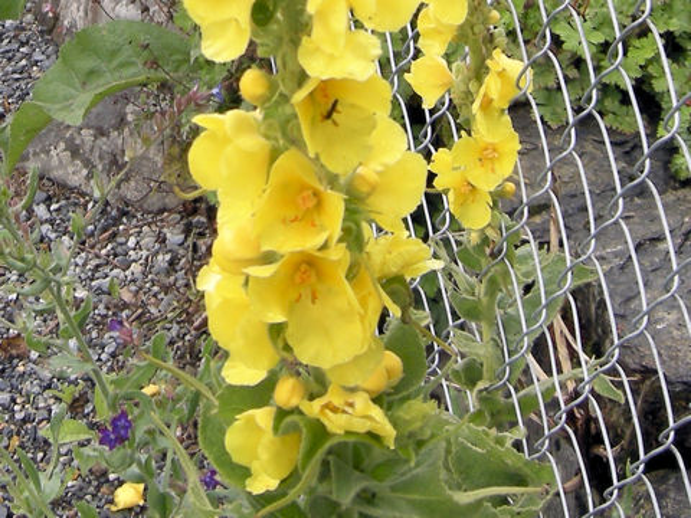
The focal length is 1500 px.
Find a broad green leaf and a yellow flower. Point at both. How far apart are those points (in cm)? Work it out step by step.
Broad green leaf: at (223, 420), depth ≈ 58.9 cm
Yellow flower: at (236, 325), depth ≈ 54.6 cm
Difference across the image ≈ 4.0 cm
Depth difference = 58.9 − 54.6 = 4.3 cm
Straight-line distance = √(difference across the image² + depth difference²) = √(4.0² + 4.3²) = 5.9 cm
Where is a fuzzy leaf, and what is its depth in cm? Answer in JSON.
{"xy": [408, 356], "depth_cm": 60.6}
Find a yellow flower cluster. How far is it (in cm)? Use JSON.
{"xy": [482, 147], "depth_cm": 72.9}
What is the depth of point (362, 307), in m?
0.544
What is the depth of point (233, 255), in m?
0.529
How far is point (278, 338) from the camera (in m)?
0.546
